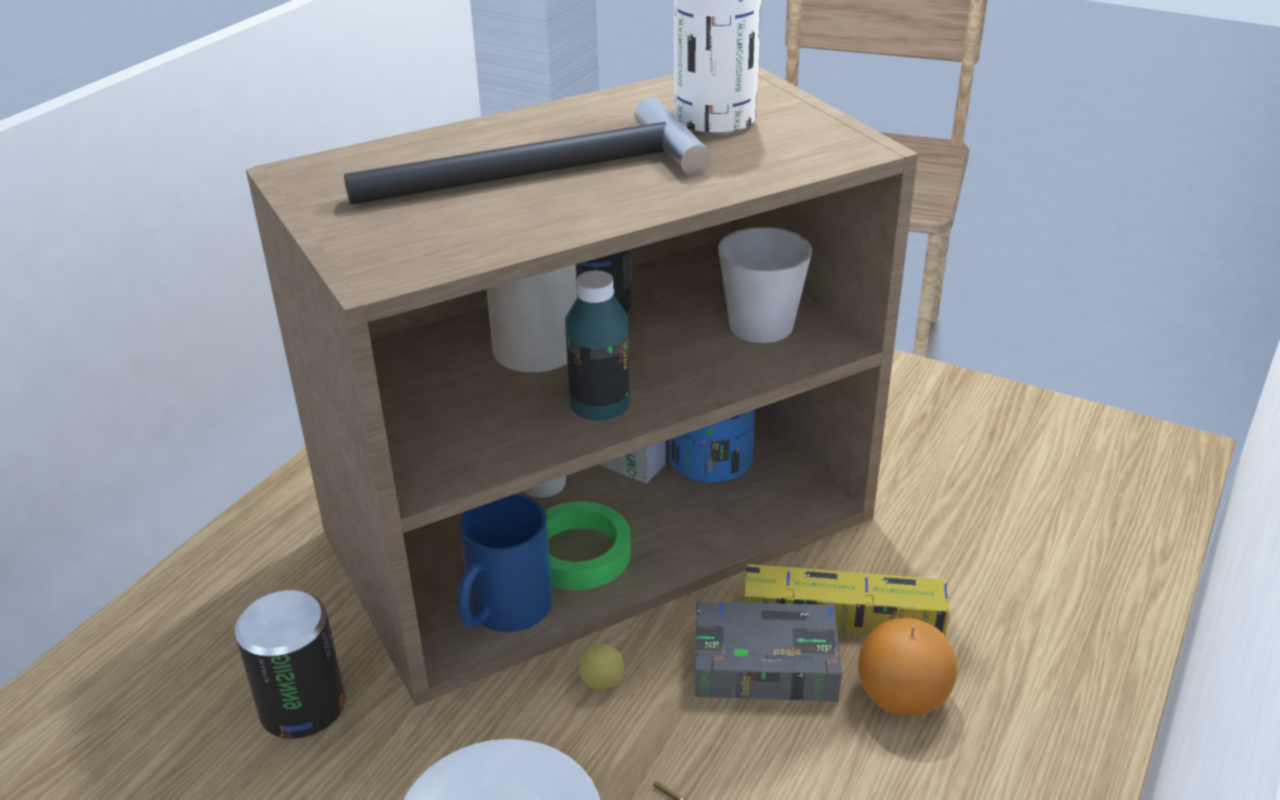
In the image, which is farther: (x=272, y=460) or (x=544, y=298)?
(x=272, y=460)

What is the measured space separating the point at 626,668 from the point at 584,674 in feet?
0.172

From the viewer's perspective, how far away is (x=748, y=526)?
124.6 cm

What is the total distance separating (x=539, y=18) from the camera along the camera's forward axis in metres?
3.143

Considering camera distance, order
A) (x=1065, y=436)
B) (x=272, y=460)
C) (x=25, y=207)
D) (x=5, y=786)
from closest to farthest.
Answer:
1. (x=5, y=786)
2. (x=25, y=207)
3. (x=1065, y=436)
4. (x=272, y=460)

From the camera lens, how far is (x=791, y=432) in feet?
4.408

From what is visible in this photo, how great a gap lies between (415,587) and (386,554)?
0.674ft

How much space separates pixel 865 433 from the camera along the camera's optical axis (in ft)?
3.983

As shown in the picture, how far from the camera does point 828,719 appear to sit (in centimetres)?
106.1

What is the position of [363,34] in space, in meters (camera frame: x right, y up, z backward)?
(-0.321, 0.424, -1.432)

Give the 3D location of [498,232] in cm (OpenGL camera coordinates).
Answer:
(-10.7, 12.7, -93.7)

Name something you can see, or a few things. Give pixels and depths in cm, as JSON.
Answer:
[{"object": "mug", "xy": [505, 573], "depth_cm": 109.0}]

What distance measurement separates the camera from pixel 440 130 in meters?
1.098

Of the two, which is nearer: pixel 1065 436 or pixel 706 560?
pixel 706 560

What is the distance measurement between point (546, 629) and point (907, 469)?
44.9 cm

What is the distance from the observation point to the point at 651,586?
1.178 metres

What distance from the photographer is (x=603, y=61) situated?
450.5 centimetres

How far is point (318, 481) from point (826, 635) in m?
0.505
